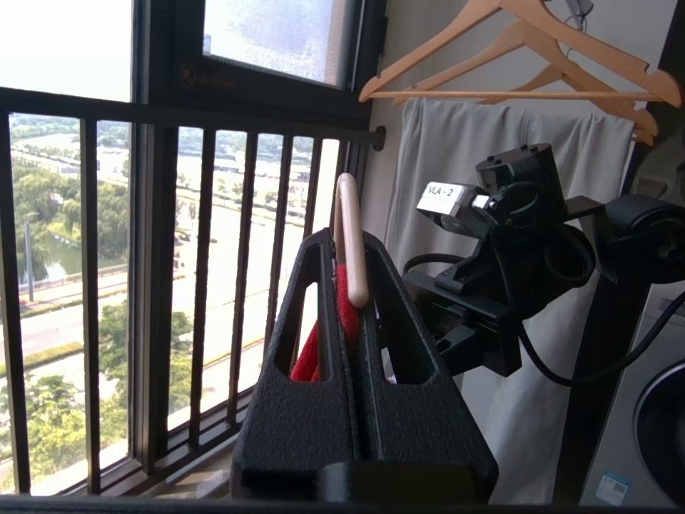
Operator: hey which is further back, the surface at x=360, y=138 or the surface at x=131, y=355
Format: JSON
Robot: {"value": "surface at x=360, y=138"}
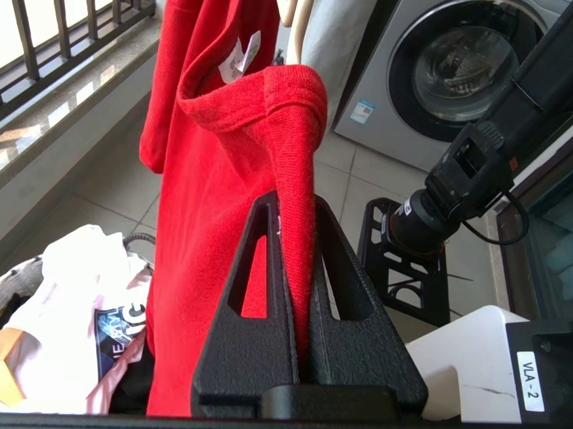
Operator: hey which is further back, the surface at x=70, y=156 or the white shirt seen at x=74, y=298
Format: JSON
Robot: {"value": "surface at x=70, y=156"}
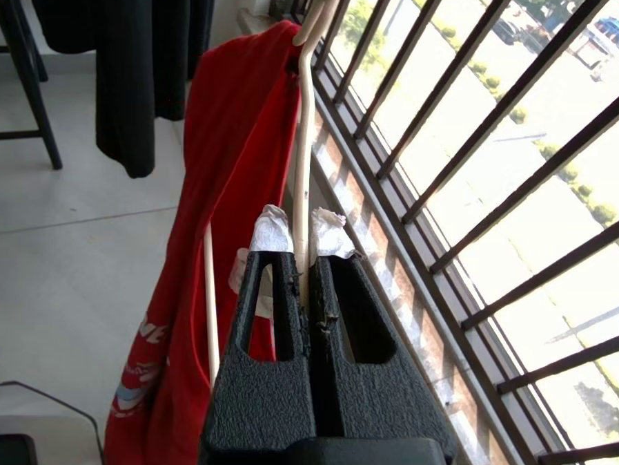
Operator: hey which is further back, the surface at x=239, y=19 or the surface at x=141, y=139
Format: JSON
Robot: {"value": "surface at x=239, y=19"}
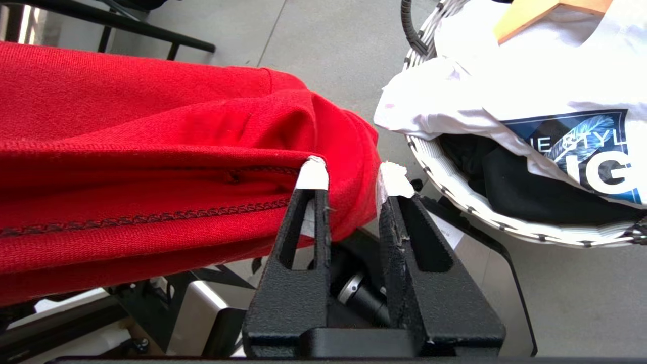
Operator: hey which is further back, the white printed T-shirt seen at x=530, y=86 or the surface at x=606, y=337
Format: JSON
Robot: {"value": "surface at x=606, y=337"}
